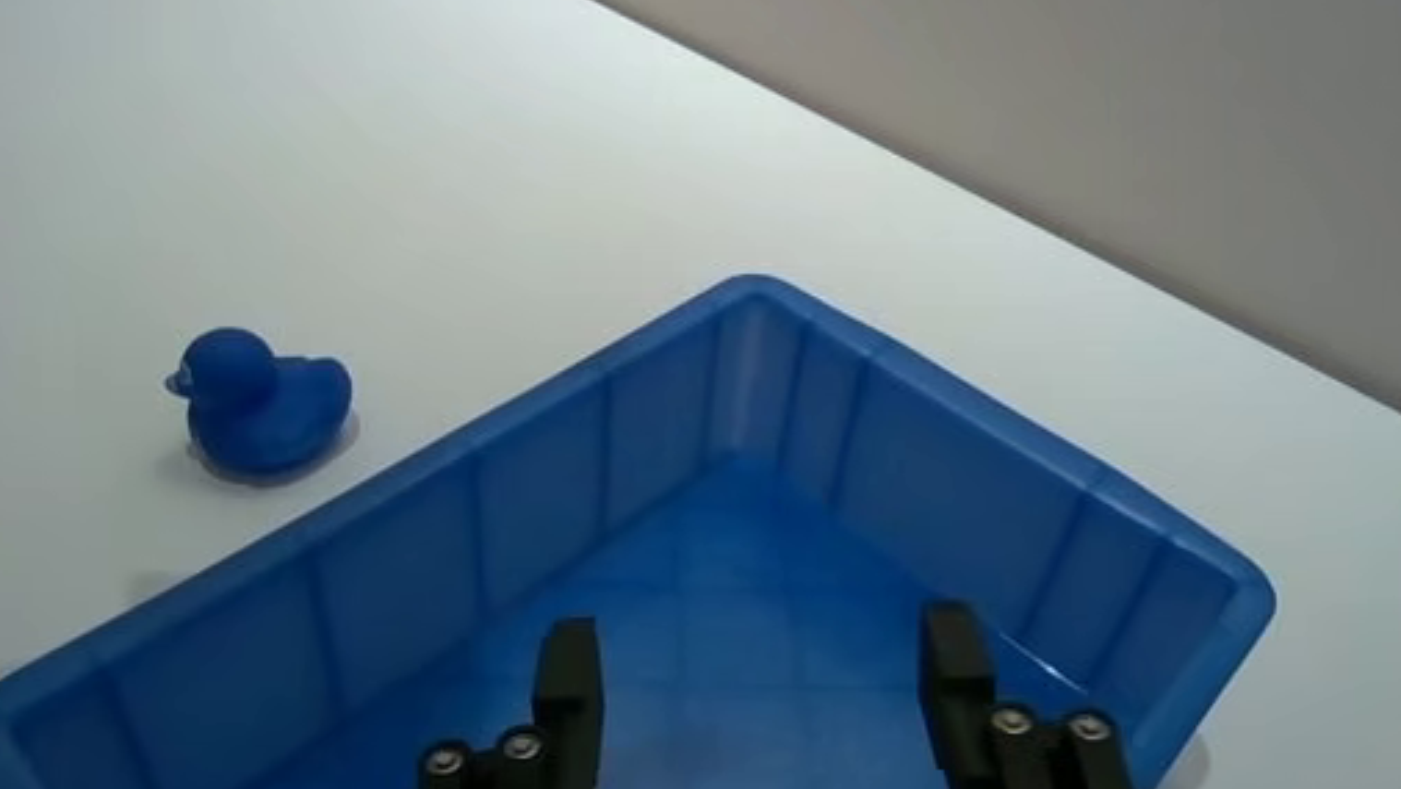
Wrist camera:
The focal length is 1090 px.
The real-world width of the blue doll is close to 5.6 cm.
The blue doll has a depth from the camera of 34.3 cm.
